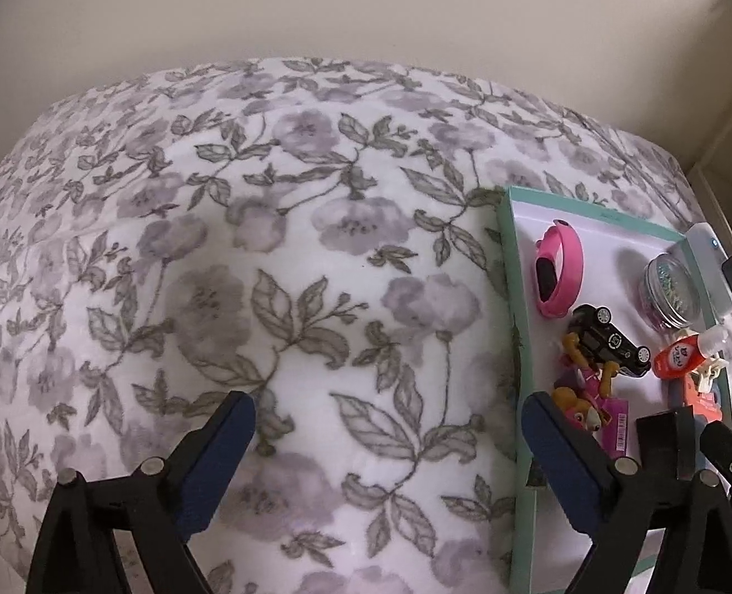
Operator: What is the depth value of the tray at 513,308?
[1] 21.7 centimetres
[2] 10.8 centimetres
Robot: 1
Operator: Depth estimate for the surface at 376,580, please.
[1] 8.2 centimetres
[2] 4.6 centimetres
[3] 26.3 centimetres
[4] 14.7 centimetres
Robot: 4
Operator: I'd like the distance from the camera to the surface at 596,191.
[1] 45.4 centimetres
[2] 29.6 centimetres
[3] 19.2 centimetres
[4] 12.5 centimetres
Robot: 2
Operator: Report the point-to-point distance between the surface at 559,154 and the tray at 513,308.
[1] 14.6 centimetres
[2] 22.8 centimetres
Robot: 2
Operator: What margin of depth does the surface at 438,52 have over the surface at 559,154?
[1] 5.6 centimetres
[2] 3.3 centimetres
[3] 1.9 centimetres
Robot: 1
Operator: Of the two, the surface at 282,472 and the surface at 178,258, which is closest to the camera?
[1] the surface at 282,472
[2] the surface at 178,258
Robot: 1
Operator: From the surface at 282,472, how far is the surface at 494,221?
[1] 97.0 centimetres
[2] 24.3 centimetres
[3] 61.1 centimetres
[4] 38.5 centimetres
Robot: 2
